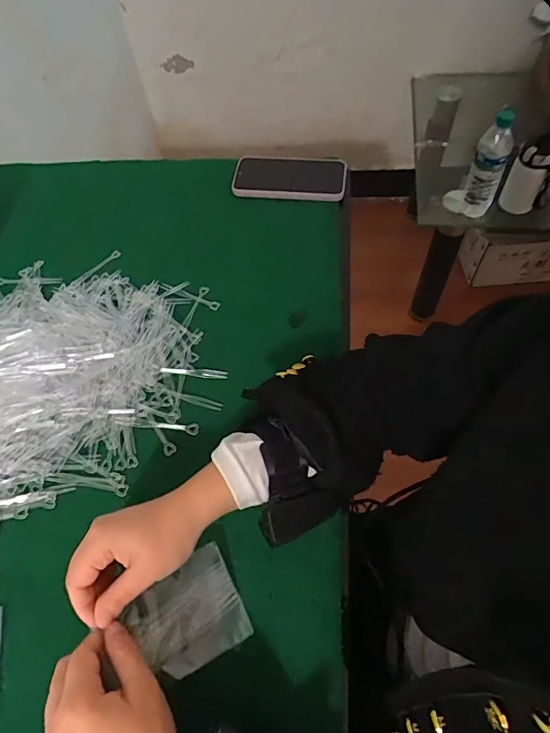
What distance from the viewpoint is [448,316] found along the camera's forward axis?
1.558 metres

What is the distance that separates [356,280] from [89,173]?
1063mm

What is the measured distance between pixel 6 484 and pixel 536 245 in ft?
4.536

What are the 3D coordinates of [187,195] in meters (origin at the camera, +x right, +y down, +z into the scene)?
(-0.116, -0.228, 0.613)

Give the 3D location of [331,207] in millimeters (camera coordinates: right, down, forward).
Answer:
(78, -219, 636)

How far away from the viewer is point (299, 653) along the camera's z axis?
14.83 inches

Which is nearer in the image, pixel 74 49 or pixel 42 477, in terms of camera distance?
pixel 42 477

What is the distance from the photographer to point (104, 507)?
0.443m

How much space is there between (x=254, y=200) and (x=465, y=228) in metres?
0.624

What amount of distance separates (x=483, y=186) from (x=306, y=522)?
847mm

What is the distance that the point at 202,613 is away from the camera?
1.255ft

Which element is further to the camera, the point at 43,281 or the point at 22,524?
the point at 43,281

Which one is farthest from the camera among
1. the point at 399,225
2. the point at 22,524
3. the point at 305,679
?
the point at 399,225

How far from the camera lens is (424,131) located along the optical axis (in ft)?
4.240

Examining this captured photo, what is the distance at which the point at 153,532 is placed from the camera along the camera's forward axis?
14.17 inches

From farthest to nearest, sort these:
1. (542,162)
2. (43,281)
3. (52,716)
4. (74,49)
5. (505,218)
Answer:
(74,49), (505,218), (542,162), (43,281), (52,716)

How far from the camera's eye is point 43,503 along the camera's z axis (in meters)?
0.450

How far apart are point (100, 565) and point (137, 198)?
47.5cm

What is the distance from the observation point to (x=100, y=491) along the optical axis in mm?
452

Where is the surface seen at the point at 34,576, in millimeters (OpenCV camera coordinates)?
(-219, 191, 420)

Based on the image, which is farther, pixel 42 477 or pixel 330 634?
pixel 42 477

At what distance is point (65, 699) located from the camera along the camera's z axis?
0.297 metres

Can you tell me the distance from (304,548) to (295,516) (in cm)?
4.0
